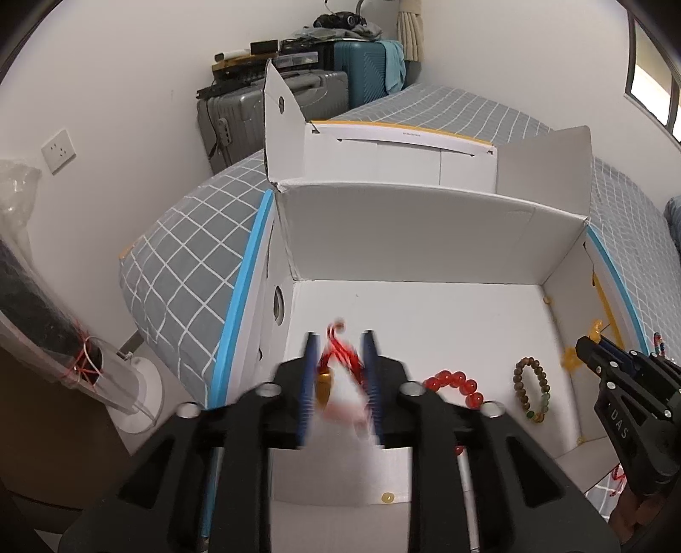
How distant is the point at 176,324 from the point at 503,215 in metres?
0.360

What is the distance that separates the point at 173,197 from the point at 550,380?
978 millimetres

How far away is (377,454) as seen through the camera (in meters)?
0.178

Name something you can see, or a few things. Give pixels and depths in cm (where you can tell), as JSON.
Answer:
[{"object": "red cord bracelet", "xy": [341, 353]}, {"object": "white cardboard box", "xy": [426, 230], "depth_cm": 22.3}, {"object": "brown bead bracelet", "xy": [532, 389]}, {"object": "red bead bracelet", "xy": [458, 383]}]

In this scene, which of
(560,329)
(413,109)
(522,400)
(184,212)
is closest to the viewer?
(522,400)

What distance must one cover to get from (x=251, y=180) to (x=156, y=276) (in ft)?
0.715

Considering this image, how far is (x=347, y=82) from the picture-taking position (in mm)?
698

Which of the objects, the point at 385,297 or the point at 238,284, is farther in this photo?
the point at 385,297

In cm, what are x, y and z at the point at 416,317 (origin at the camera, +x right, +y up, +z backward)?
(7.9, -3.9, -25.6)

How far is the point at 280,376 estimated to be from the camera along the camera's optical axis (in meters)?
0.087

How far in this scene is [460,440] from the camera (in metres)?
0.062

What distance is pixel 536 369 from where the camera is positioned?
0.207m

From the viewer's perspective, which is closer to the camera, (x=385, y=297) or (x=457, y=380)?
(x=457, y=380)

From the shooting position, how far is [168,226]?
344 mm

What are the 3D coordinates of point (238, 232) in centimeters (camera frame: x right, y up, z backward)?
(-13.1, 6.2, -32.4)

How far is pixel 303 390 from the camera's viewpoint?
0.260 feet

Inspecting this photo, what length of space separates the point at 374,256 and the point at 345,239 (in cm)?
3.6

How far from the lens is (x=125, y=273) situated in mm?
325
